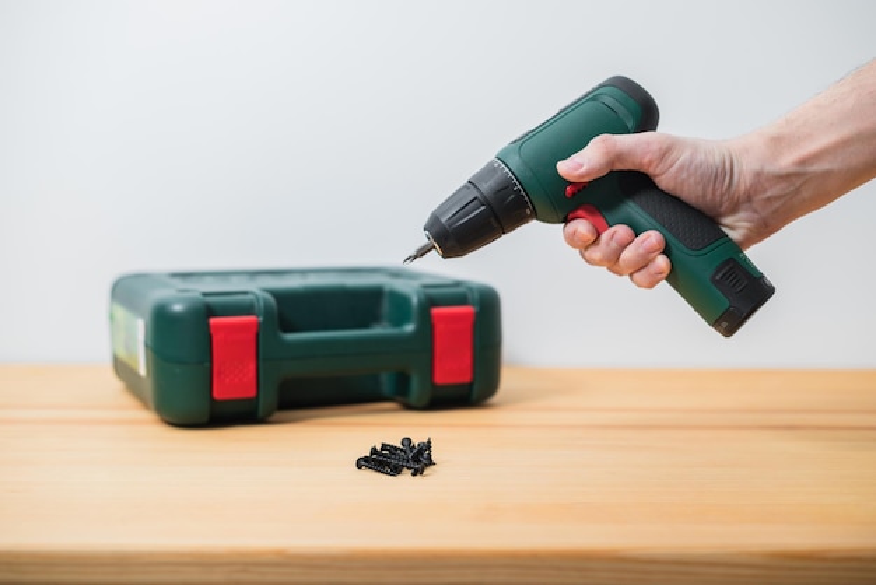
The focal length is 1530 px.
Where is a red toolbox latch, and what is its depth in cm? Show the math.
Location: (234, 357)
Edges: (234, 316), (234, 399)
Size in pixels = 399 - 316 = 83 px
Physical size: about 5.0 cm
Depth = focal length * physical size / size in pixels = 1530 * 5.0 / 83 = 92.2 cm
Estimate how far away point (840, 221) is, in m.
1.14
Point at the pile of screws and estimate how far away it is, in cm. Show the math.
Location: (399, 458)
Edges: (356, 462), (431, 454)
Size in pixels = sqrt((431 - 356)^2 + (462 - 454)^2) = 75 px
Physical size: about 4.2 cm
Depth = focal length * physical size / size in pixels = 1530 * 4.2 / 75 = 85.7 cm
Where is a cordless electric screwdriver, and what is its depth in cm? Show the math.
Location: (601, 203)
Edges: (486, 164), (774, 290)
Size in pixels = sqrt((774 - 486)^2 + (290 - 164)^2) = 314 px
Physical size: about 18.2 cm
Depth = focal length * physical size / size in pixels = 1530 * 18.2 / 314 = 88.7 cm
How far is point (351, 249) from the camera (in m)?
1.14
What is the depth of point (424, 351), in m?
0.98
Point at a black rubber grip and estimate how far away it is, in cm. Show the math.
Location: (670, 212)
Edges: (619, 174), (714, 242)
Size in pixels = sqrt((714 - 619)^2 + (242 - 174)^2) = 117 px
Physical size: about 6.9 cm
Depth = focal length * physical size / size in pixels = 1530 * 6.9 / 117 = 90.2 cm
